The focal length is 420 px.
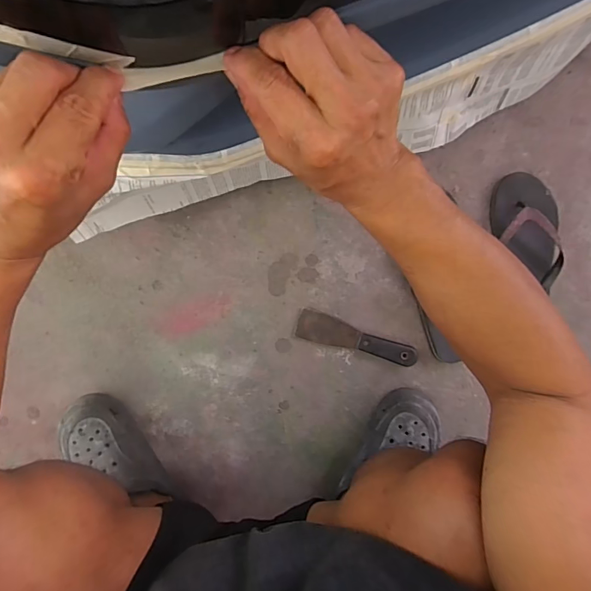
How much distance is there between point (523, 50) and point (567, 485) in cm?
47.7

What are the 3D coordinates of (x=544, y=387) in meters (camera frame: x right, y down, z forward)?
(0.178, 0.066, 0.296)

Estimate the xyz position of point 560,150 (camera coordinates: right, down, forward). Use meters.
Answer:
(0.429, -0.235, 0.674)

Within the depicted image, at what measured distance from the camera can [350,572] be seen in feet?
0.915

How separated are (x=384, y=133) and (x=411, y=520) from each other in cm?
26.9

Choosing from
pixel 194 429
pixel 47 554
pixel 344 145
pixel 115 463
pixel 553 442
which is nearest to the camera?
pixel 344 145

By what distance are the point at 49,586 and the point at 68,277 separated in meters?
0.449

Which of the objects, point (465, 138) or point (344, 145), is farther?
point (465, 138)

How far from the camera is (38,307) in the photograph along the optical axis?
66.4 centimetres

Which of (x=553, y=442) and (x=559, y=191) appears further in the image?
(x=559, y=191)

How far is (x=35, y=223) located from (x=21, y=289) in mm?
60

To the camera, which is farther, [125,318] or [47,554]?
[125,318]

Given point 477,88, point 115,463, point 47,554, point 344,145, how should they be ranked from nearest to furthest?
point 344,145 → point 47,554 → point 477,88 → point 115,463

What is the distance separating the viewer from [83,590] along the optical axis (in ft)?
1.120

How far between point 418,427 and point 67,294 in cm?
58.7

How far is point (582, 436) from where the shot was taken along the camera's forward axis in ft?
0.897

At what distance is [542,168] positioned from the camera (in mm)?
674

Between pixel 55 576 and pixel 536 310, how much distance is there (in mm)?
420

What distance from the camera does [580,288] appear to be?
0.689 metres

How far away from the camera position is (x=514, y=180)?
662mm

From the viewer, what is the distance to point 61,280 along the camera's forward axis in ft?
2.152

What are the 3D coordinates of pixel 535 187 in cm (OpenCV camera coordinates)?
(38.2, -17.1, 66.2)

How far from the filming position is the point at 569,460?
26.4 cm
